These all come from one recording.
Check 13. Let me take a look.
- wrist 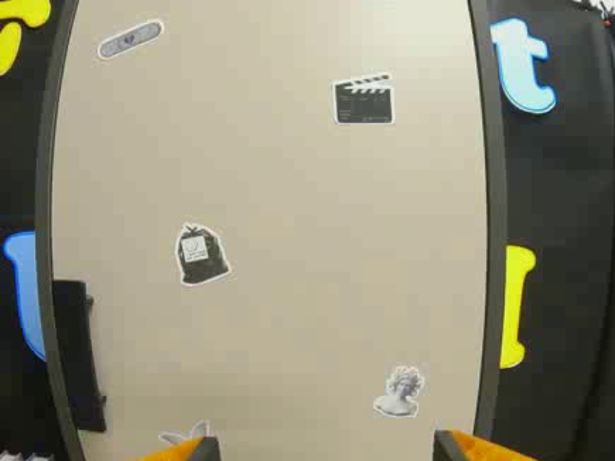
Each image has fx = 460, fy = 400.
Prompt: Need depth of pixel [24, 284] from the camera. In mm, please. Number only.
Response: 727

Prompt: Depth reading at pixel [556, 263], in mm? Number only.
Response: 829

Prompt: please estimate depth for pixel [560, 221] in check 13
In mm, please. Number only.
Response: 827

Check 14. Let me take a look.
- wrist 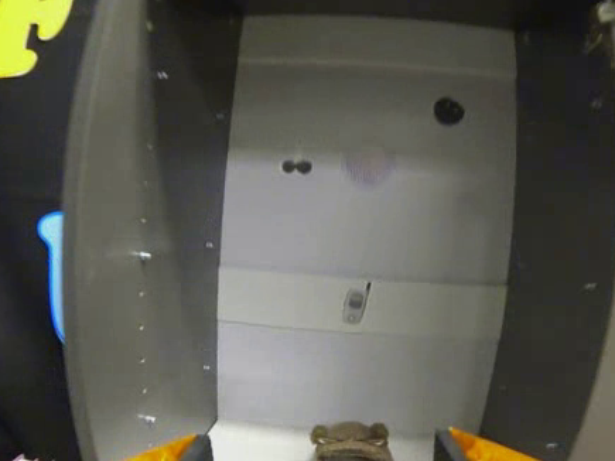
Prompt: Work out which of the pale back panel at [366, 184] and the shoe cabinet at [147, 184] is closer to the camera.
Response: shoe cabinet

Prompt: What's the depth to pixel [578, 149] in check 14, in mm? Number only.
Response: 326

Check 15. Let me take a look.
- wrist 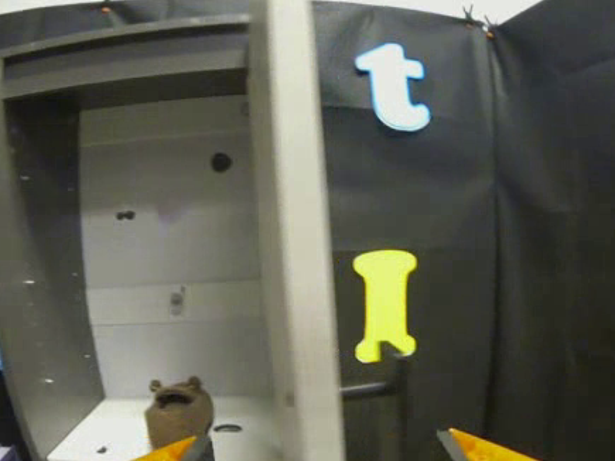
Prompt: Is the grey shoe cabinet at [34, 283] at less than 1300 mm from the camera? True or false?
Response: True.

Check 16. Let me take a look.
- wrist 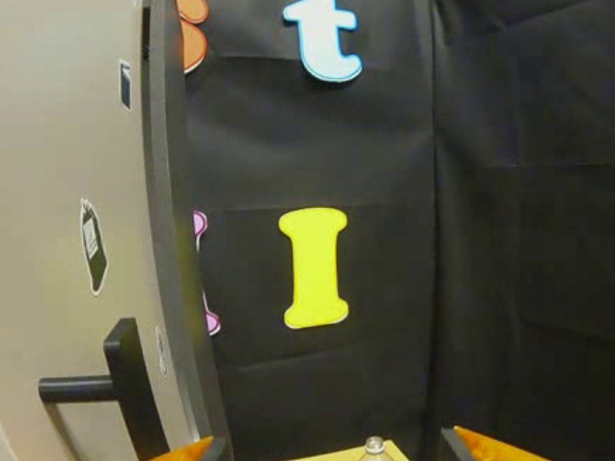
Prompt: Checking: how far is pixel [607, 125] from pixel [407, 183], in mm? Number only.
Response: 518

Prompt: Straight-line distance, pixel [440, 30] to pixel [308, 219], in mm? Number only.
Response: 693

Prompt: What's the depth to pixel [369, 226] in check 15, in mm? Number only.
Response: 1086

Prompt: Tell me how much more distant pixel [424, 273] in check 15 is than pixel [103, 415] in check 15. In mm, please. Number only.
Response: 471

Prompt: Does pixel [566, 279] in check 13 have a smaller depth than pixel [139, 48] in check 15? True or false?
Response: False.

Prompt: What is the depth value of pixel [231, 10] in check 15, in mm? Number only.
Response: 967

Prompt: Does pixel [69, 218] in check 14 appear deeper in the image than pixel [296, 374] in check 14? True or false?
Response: False.

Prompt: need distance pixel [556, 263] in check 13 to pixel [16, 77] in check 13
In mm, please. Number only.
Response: 1170

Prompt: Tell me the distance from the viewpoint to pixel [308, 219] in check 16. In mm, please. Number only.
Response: 1041

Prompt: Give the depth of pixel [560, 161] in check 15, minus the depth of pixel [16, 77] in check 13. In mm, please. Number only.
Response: 218

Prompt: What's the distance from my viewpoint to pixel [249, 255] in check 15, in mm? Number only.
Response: 770

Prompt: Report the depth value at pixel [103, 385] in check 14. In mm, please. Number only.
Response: 287

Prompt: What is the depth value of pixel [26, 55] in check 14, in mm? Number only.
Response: 650

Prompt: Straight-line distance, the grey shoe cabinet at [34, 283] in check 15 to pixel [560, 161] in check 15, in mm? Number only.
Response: 1095

